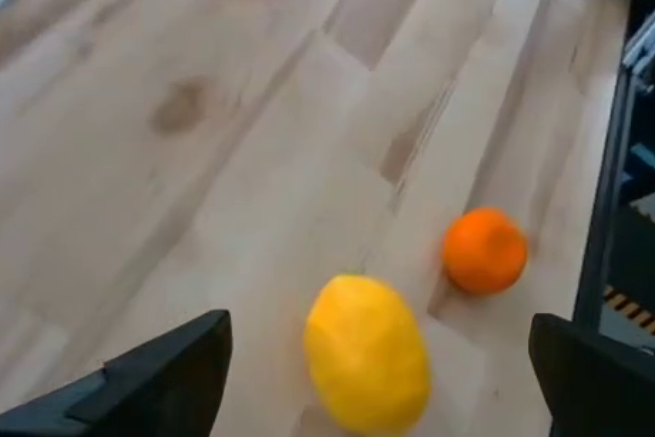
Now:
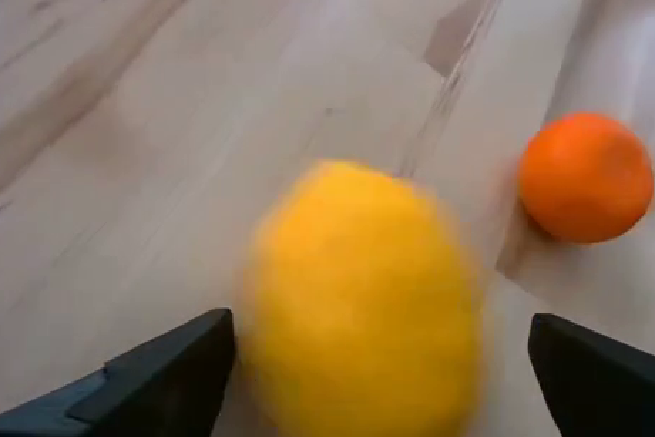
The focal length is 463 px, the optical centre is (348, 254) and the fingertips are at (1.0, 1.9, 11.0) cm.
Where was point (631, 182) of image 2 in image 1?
[508, 257]
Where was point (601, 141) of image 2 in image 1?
[490, 232]
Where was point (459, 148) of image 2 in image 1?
[404, 234]
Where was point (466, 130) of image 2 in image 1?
[409, 220]
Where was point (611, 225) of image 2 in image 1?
[497, 284]
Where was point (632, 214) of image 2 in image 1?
[510, 276]
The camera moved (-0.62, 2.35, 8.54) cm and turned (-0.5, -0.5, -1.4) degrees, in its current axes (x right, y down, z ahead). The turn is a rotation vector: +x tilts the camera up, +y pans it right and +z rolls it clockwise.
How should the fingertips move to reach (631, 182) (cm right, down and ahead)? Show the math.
Match in image 1: (508, 257)
Lens distortion: small
Without the rotation = (508, 257) rotated by (0.5, 0.5, 1.4) degrees = (512, 257)
Shift in x = 512 - 631 = -119 px
Pixels from centre = 512 - 348 = 164 px
Depth = (focal length * move right - pixels from centre * move ahead) / shift = (463 * (-0.62) - 164 * 8.54) / (-119) = (-287.06 - 1400.56) / (-119) = -1687.62 / (-119) = 14.2 cm
Right of the camera = (x - centre x) * depth / focal length = (631 - 348) * 14.2 / 463 = 8.7 cm
Down from the camera = (y - centre y) * depth / focal length = (182 - 254) * 14.2 / 463 = -2.2 cm
From the fingertips = (right, down, depth) - fingertips = (8.7, -2.2, 14.2) - (1.0, 1.9, 11.0) = (7.7, -4.1, 3.2) cm
If I closed now, would that point be between the fingertips? no
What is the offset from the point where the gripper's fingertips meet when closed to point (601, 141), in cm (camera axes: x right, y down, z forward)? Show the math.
Match in image 1: (490, 232)
Lens distortion: small
Without the rotation = (490, 232) rotated by (0.5, 0.5, 1.4) degrees = (495, 231)
Shift in x = 495 - 601 = -106 px
Pixels from centre = 495 - 348 = 147 px
Depth = (focal length * move right - pixels from centre * move ahead) / shift = (463 * (-0.62) - 147 * 8.54) / (-106) = (-287.06 - 1255.38) / (-106) = -1542.44 / (-106) = 14.6 cm
Right of the camera = (x - centre x) * depth / focal length = (601 - 348) * 14.6 / 463 = 8.0 cm
Down from the camera = (y - centre y) * depth / focal length = (141 - 254) * 14.6 / 463 = -3.6 cm
From the fingertips = (right, down, depth) - fingertips = (8.0, -3.6, 14.6) - (1.0, 1.9, 11.0) = (7.0, -5.5, 3.6) cm
If I closed now, would that point be between the fingertips? no
